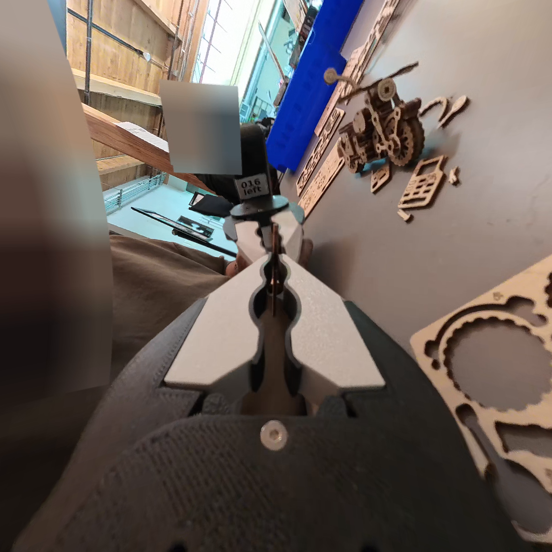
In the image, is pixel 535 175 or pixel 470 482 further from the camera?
pixel 535 175

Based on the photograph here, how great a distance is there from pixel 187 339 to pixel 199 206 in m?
1.431

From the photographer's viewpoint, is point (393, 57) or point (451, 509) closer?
point (451, 509)

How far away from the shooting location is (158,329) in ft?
0.869

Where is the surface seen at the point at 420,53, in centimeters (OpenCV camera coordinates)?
(14.5, -22.3, 23.3)

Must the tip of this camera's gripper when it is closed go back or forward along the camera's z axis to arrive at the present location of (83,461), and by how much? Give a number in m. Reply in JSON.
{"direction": "back", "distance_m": 0.104}

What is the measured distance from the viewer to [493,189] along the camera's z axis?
0.113m

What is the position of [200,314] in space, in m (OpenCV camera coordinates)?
(-0.028, 0.015, 0.087)

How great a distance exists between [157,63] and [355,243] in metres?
6.474

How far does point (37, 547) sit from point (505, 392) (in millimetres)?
129

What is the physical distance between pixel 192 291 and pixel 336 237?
20.5 centimetres

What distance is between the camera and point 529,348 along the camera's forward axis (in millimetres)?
80

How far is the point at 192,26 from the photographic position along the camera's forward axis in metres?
4.520

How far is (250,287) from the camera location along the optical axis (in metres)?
0.101

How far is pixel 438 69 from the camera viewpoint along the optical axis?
19.4 centimetres

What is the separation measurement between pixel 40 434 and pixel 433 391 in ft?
0.831

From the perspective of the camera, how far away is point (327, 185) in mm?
341

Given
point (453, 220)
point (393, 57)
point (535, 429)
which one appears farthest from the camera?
point (393, 57)

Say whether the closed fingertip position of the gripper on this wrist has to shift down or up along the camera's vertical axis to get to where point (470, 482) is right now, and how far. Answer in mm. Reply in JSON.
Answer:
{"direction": "down", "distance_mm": 56}

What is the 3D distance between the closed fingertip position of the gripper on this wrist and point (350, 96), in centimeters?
13.3

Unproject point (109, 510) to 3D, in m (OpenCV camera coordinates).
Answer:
(-0.029, 0.041, 0.040)

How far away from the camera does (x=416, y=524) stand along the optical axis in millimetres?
39

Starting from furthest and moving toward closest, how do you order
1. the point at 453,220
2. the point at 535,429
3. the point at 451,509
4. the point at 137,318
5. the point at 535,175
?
the point at 137,318 > the point at 453,220 > the point at 535,175 > the point at 535,429 > the point at 451,509

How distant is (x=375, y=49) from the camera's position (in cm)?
37.8

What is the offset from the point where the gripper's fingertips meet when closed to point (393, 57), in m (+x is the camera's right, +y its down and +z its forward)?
(0.149, -0.262, 0.141)

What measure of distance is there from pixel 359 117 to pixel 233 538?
0.817 feet

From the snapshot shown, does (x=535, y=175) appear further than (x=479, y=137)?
No
